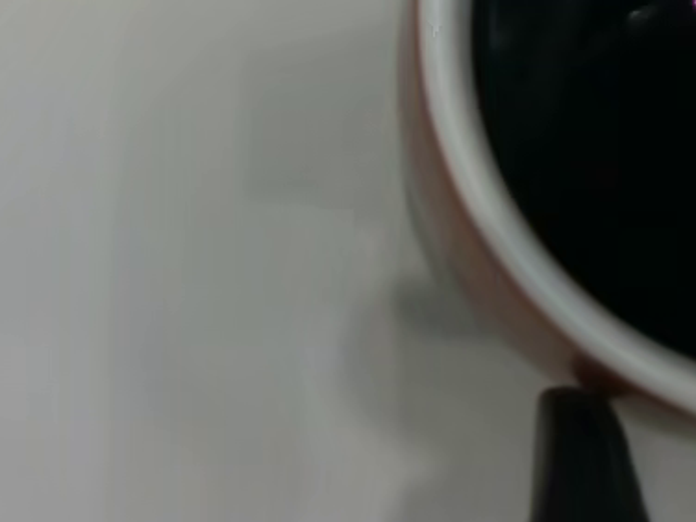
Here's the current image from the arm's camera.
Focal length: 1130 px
**Question:** How far apart are the surface at (271, 19) and the surface at (506, 521) in real space, point to point? (in metres) Number only.
**Answer:** 0.137

**Question:** How much distance separates the camera from the surface at (56, 173)? (in metres) Number only.
**Answer:** 0.220

**Question:** Give an estimate of the distance between the surface at (291, 456) and the surface at (123, 13). (in metres) Number only.
**Answer:** 0.090

**Question:** What's the camera's distance to the surface at (123, 13)? (in metres) Number only.
**Answer:** 0.218

